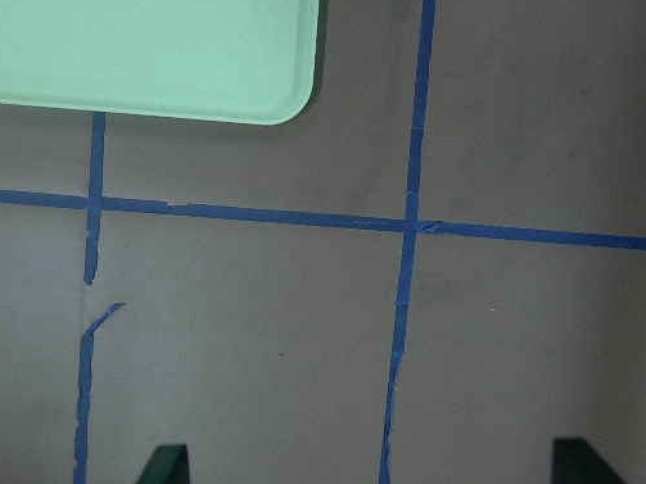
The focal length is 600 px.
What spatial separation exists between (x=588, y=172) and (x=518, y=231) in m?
0.07

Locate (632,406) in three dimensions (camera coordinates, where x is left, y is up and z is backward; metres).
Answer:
(-0.255, -0.135, -0.490)

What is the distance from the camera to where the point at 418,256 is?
18.59 inches

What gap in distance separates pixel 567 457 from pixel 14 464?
467mm

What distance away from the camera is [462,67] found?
461mm

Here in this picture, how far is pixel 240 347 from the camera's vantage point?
472mm

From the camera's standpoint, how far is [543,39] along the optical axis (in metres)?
0.46

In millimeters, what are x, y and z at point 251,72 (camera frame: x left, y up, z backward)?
(55, 129, -452)

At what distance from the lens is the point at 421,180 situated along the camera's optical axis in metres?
0.47

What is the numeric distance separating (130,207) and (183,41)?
0.13m

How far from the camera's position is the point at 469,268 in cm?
47.5

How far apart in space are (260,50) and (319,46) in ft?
0.15

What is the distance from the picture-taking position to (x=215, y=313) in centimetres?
46.9

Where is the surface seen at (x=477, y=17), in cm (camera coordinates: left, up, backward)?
(-11.9, 17.3, -45.9)

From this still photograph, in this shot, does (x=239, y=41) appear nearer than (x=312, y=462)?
Yes

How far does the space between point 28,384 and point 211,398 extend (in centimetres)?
14.3

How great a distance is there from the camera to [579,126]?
469 millimetres

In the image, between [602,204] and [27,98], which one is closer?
[27,98]

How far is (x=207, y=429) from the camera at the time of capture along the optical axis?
47.6 centimetres

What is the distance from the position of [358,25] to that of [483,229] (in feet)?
0.61
